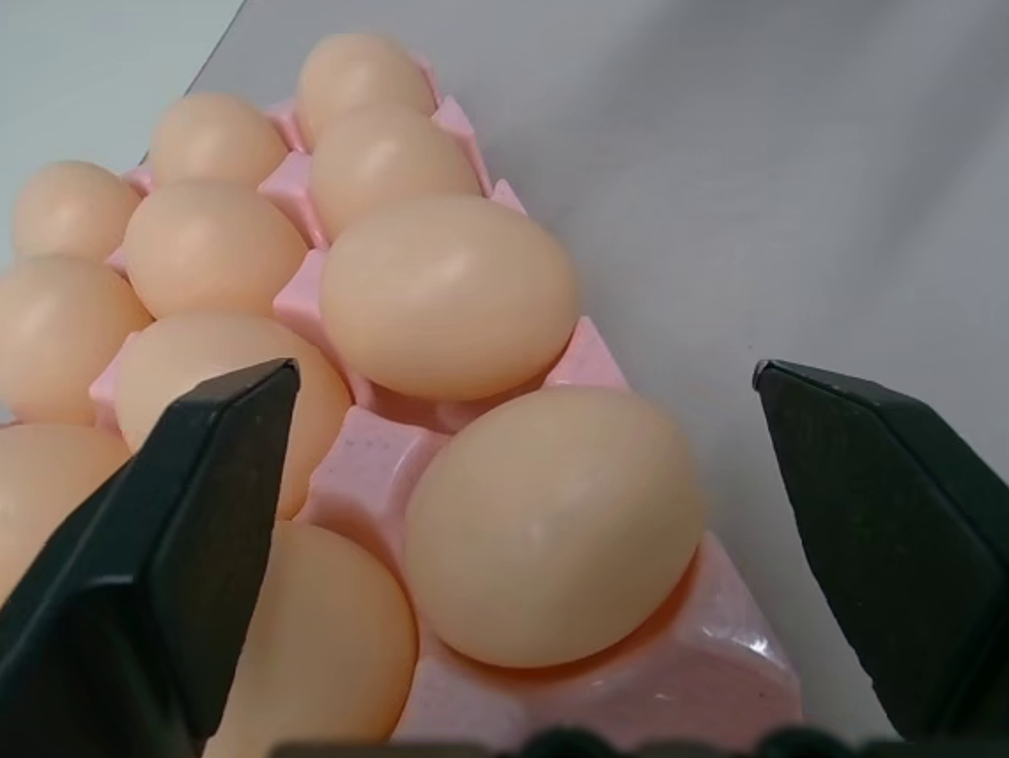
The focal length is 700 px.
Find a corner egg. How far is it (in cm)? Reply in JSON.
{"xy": [549, 525], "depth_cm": 8.8}
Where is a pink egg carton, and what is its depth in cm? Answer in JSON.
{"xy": [714, 675], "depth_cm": 9.2}
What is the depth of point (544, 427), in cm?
9.7
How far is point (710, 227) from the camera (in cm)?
17.3
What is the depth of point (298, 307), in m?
0.142
